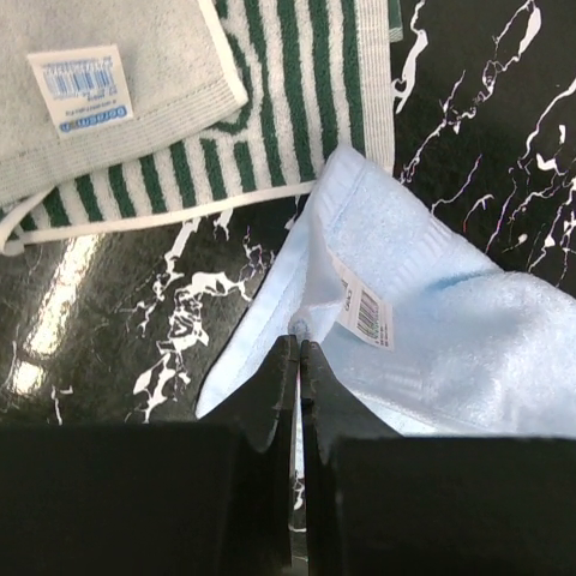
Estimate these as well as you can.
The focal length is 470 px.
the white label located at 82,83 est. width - 3.4 cm.
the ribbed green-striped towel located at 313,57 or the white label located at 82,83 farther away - The ribbed green-striped towel.
